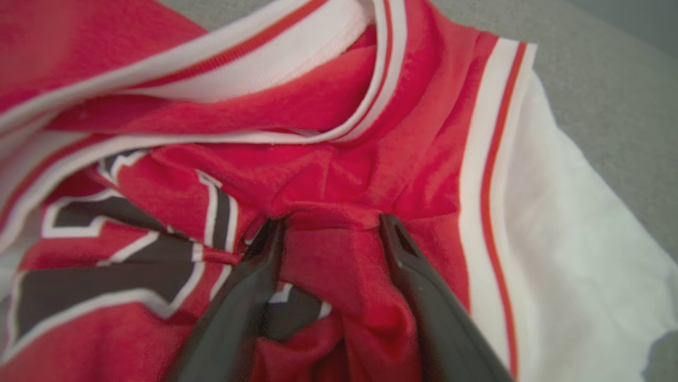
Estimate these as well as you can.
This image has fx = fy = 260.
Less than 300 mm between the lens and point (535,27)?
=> Yes.
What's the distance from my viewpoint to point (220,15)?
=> ~127 mm.
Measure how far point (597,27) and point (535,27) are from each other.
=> ~55 mm.
